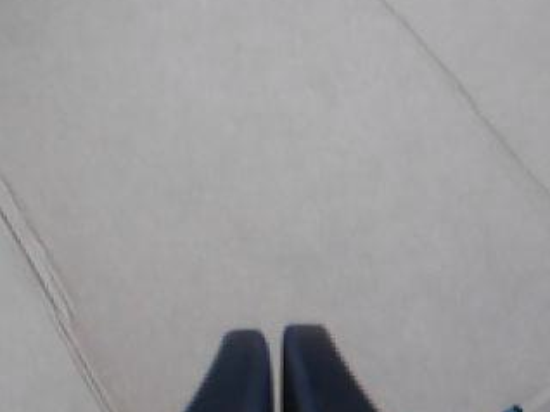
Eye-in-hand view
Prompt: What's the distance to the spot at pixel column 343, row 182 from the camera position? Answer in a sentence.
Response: That's 321 mm.

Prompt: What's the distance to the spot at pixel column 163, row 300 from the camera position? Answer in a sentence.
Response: That's 303 mm.

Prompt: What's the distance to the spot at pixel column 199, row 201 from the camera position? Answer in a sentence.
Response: That's 316 mm.

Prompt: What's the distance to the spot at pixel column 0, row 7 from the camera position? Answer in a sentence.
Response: That's 342 mm.

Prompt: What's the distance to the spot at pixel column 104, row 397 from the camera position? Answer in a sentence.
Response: That's 291 mm.

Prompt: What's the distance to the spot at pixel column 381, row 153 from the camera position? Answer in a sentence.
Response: That's 325 mm.

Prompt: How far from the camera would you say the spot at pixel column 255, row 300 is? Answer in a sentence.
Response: It's about 304 mm away.

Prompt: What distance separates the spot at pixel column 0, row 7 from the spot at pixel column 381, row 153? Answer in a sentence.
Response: They're about 164 mm apart.

